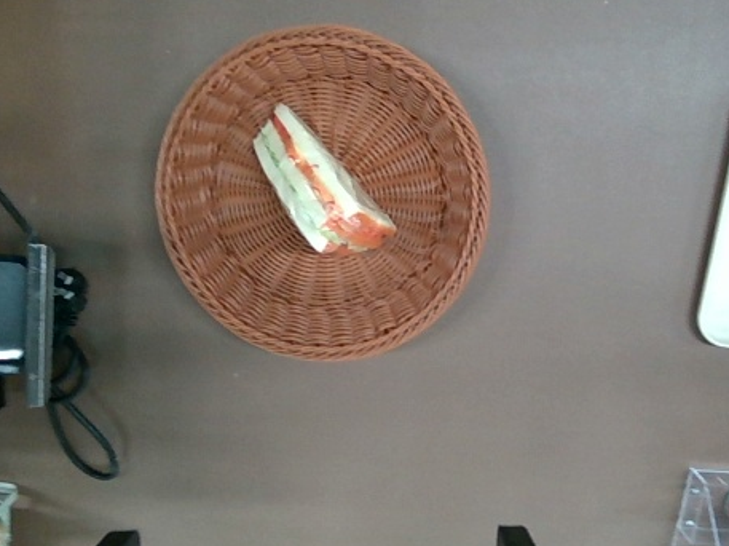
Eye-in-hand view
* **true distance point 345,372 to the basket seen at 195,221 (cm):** 21.2
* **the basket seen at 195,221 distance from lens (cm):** 58.7
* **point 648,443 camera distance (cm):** 64.3
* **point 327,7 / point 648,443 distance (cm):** 54.8
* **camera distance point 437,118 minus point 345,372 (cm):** -9.5
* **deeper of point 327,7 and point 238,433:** point 238,433
